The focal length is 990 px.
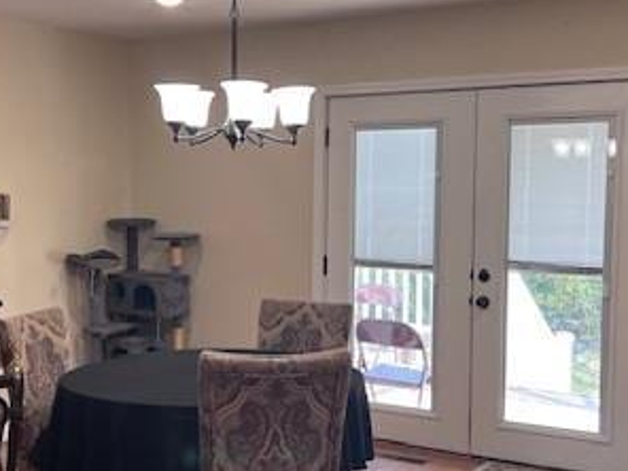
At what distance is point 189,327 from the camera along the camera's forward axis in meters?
6.08

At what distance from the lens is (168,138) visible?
6.06 metres

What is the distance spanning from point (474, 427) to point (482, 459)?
169 mm

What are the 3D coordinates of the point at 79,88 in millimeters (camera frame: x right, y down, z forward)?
(-1405, -882, 5859)

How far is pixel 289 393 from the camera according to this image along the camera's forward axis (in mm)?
2877

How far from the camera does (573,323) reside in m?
4.92

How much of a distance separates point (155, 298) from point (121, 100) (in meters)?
1.30

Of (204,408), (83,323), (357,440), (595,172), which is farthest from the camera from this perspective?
(83,323)

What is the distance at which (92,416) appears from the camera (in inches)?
124

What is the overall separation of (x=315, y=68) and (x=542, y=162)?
1.39 m

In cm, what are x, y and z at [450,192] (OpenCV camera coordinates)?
(70, -22, 517)

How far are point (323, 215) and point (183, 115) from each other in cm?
231

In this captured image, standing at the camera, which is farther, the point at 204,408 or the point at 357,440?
the point at 357,440

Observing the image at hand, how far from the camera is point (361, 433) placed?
3.50 m

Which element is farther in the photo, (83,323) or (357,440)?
(83,323)

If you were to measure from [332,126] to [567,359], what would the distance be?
1.77 m

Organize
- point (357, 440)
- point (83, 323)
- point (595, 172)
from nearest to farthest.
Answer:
point (357, 440)
point (595, 172)
point (83, 323)

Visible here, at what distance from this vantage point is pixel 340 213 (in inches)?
217

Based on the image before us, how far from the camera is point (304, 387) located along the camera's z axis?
9.46ft

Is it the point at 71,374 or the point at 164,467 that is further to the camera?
the point at 71,374

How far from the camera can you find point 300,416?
2.92 meters

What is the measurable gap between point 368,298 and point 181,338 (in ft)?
4.17

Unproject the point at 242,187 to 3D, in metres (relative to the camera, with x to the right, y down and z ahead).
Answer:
(-0.42, -0.28, 5.85)
